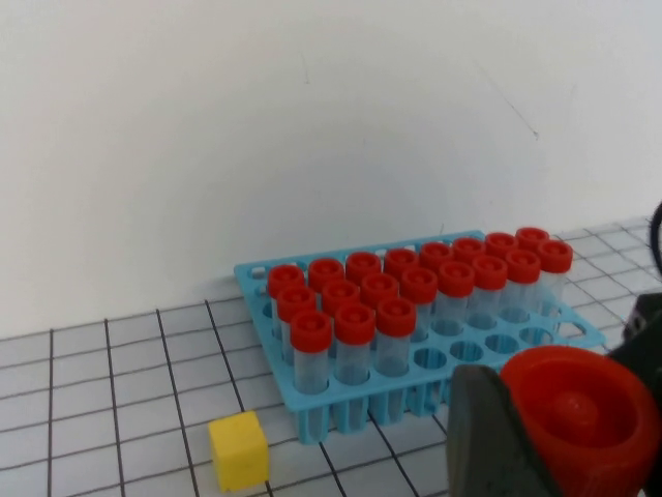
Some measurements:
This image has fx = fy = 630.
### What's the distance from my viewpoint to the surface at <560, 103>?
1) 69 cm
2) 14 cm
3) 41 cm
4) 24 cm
1)

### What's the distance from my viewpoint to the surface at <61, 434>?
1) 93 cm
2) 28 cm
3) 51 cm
3)

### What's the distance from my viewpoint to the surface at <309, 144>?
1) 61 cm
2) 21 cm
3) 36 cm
1)

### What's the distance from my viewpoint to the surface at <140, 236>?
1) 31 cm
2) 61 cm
2)

